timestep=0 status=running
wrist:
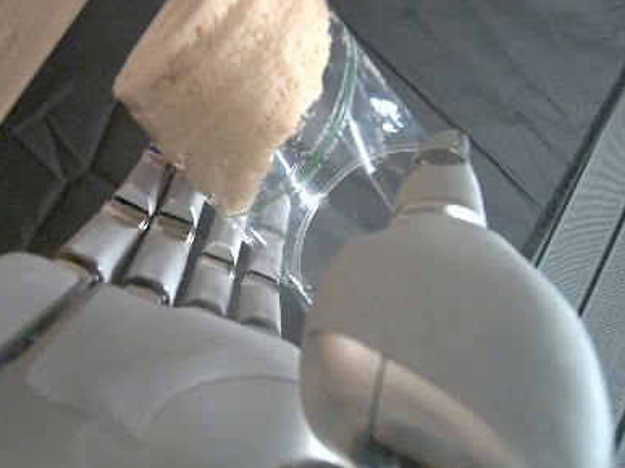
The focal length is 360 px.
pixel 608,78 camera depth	831 mm
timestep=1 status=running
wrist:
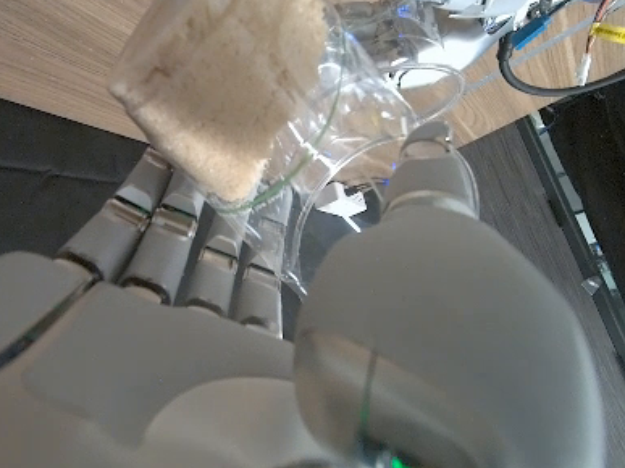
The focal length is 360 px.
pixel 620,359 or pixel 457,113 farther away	Pixel 620,359
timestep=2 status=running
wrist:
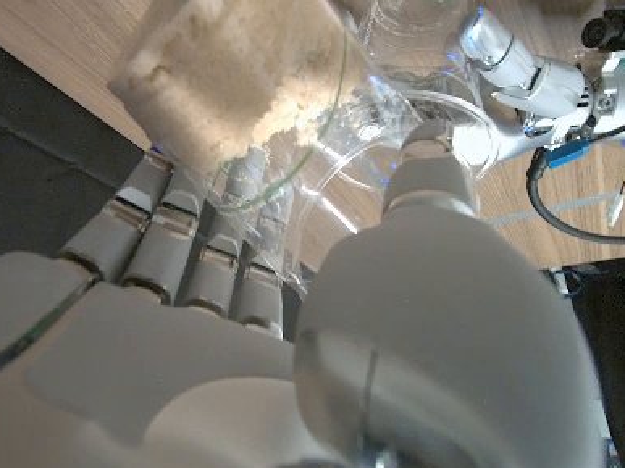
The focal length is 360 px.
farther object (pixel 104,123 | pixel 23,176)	Pixel 104,123
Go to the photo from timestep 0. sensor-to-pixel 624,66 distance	845 mm
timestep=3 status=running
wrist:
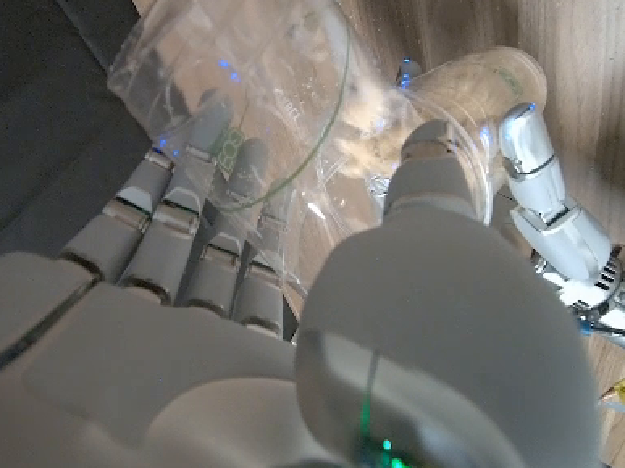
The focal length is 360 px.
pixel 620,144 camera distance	329 mm
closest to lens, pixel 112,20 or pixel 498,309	Pixel 498,309
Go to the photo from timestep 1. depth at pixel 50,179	407 mm
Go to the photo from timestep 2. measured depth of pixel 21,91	385 mm
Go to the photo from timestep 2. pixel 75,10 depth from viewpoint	341 mm
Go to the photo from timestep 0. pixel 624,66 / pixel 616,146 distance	642 mm
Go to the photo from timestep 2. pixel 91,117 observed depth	459 mm
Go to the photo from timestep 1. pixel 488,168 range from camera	1708 mm
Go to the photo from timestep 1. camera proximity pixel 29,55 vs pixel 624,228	Pixel 29,55
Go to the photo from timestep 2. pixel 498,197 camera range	619 mm
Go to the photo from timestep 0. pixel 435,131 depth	675 mm
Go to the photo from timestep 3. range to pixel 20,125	341 mm
